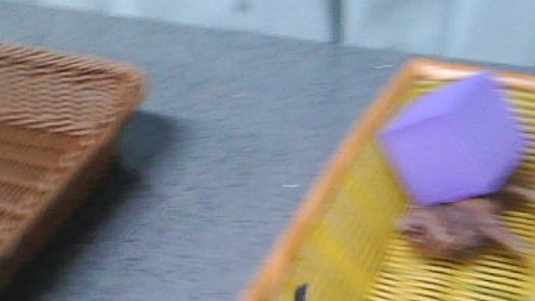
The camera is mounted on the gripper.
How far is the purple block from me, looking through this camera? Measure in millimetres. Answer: 431
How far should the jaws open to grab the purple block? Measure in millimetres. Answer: 84
